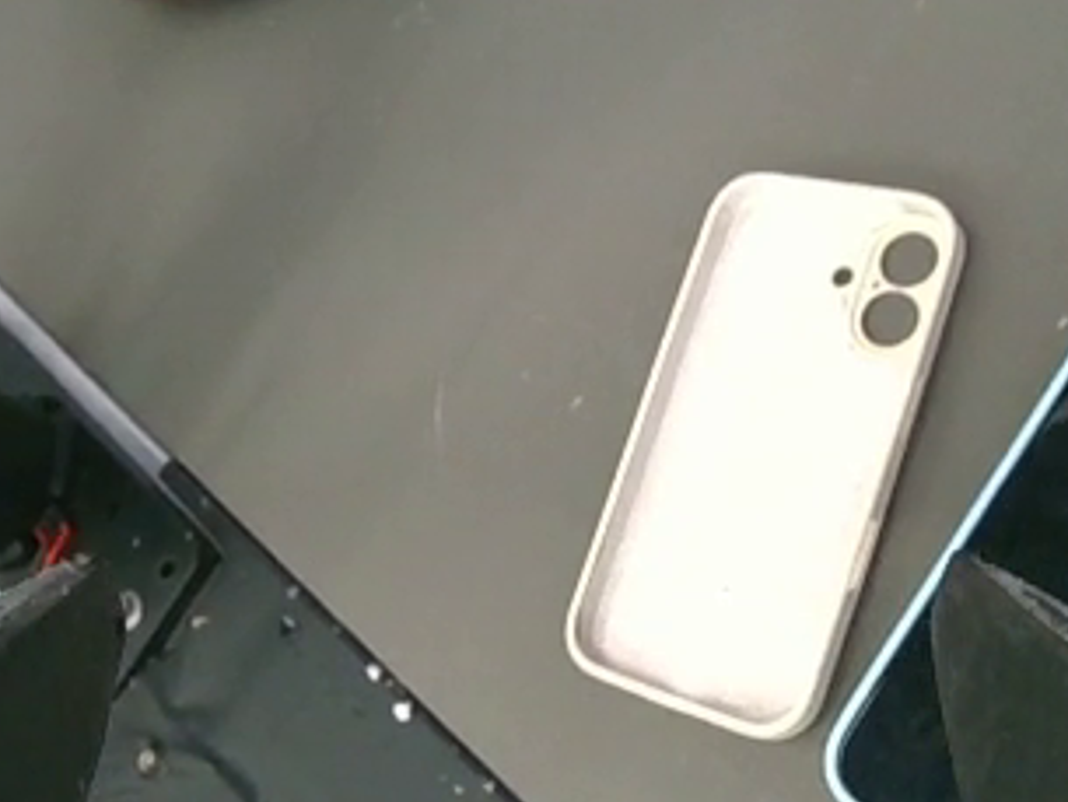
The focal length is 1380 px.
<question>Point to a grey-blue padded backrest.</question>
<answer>grey-blue padded backrest not visible</answer>
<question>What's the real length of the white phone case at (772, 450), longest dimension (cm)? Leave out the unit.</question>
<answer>15.5</answer>
